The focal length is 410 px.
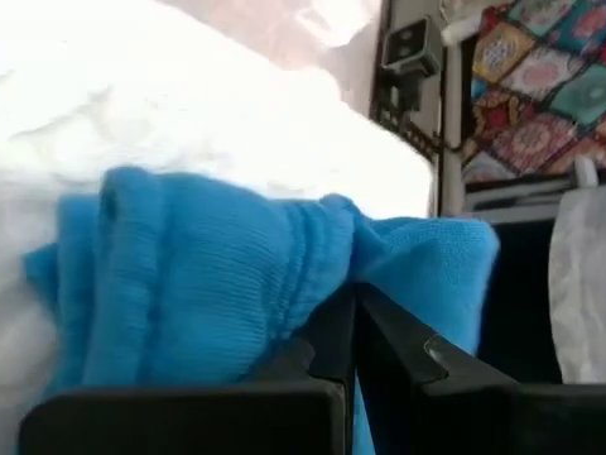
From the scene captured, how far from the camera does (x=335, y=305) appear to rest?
0.089 m

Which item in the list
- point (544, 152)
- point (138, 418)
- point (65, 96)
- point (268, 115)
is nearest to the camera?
point (138, 418)

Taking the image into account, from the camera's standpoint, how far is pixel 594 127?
2.170 meters

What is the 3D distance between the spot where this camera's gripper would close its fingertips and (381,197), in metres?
0.249

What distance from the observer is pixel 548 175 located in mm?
2287

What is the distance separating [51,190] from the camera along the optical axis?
0.168m

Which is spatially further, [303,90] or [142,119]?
[303,90]

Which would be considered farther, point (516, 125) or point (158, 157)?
point (516, 125)

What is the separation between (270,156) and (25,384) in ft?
0.574

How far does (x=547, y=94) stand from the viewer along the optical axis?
2.396m

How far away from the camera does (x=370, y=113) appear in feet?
1.199

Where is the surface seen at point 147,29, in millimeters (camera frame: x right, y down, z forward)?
(-81, -103, 214)

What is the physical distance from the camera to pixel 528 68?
2519 millimetres

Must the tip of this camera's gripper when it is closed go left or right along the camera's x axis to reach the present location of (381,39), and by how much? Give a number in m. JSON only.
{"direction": "right", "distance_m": 0.065}

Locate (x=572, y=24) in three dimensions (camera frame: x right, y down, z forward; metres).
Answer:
(1.599, -1.203, 2.372)

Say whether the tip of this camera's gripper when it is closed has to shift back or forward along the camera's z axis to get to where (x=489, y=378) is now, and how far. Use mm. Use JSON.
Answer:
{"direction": "back", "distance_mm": 50}

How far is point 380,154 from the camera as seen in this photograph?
0.355 m

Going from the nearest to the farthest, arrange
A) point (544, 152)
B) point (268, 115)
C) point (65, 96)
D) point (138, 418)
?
point (138, 418) < point (65, 96) < point (268, 115) < point (544, 152)

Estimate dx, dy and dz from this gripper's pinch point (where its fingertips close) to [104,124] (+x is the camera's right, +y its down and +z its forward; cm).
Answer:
(-10.4, -6.8, 8.1)

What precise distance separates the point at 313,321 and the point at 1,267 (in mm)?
135

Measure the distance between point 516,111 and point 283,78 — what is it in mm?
2673

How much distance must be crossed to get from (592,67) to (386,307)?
283.6cm

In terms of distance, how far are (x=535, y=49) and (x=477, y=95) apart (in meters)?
0.416

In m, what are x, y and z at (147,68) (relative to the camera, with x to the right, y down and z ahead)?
(-0.079, -0.081, 0.210)

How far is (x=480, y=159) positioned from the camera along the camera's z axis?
8.578ft

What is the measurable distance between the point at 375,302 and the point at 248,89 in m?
0.205

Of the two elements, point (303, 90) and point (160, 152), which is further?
point (303, 90)
